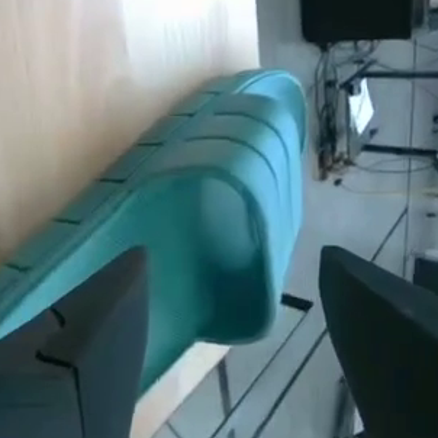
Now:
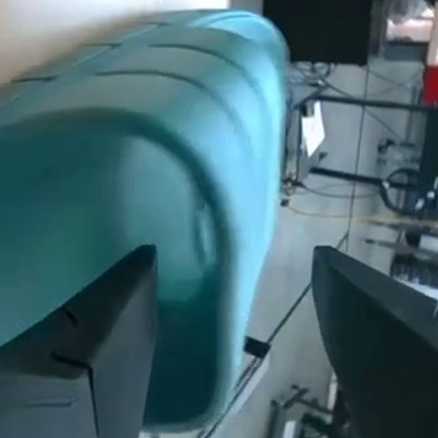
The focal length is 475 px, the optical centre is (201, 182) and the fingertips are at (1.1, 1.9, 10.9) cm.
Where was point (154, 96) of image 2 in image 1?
[218, 153]
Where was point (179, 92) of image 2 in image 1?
[231, 149]
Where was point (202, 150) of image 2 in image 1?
[246, 182]
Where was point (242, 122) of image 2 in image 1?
[270, 162]
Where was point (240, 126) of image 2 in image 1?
[269, 164]
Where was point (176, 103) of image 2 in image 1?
[230, 156]
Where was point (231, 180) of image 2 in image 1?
[267, 195]
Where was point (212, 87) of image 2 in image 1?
[250, 142]
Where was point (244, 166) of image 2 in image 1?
[273, 187]
